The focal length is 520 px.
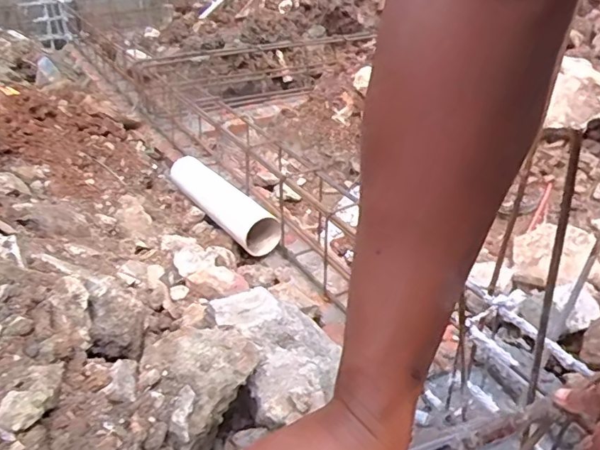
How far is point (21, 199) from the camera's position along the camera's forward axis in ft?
3.125

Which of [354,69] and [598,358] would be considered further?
[354,69]

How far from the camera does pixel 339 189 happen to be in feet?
4.471

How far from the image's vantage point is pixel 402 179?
0.872ft

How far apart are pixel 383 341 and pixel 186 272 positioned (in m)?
0.715

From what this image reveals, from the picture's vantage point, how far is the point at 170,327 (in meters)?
0.788

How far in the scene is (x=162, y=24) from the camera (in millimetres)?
2686

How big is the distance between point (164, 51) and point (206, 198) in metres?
1.371

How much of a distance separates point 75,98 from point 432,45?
126.9 centimetres

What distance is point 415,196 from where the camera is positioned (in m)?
0.264

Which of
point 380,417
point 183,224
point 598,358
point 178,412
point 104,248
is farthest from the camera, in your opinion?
point 183,224

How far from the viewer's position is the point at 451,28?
0.807 feet

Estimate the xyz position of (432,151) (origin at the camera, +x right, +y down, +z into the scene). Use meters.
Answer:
(0.065, -0.036, 0.260)

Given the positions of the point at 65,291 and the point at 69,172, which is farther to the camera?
the point at 69,172

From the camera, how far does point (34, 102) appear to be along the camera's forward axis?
1.220 metres

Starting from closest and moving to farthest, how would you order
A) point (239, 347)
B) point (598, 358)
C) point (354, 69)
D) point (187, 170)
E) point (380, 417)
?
1. point (380, 417)
2. point (239, 347)
3. point (598, 358)
4. point (187, 170)
5. point (354, 69)

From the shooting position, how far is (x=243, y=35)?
1.812 metres

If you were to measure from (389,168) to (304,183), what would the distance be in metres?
1.101

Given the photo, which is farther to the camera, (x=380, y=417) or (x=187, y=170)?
(x=187, y=170)

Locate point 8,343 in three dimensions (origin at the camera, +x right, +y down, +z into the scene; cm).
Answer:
(-29.1, 11.8, 49.6)

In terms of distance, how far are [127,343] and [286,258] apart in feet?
1.697

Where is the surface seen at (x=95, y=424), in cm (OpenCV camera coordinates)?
(-19.4, 19.0, 47.9)

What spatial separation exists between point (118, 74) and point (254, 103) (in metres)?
0.655
